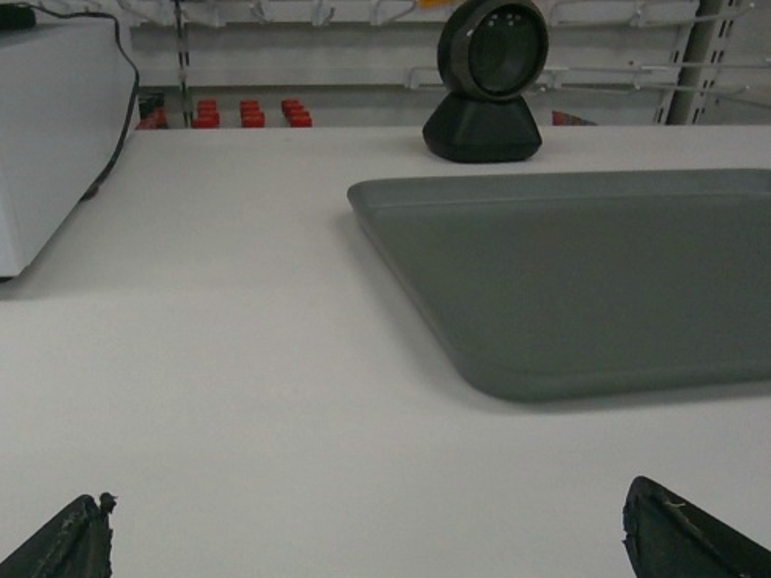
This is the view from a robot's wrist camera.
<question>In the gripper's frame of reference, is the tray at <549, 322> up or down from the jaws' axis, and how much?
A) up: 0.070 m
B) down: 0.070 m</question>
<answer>B)</answer>
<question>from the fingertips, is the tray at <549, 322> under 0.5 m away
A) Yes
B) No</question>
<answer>A)</answer>
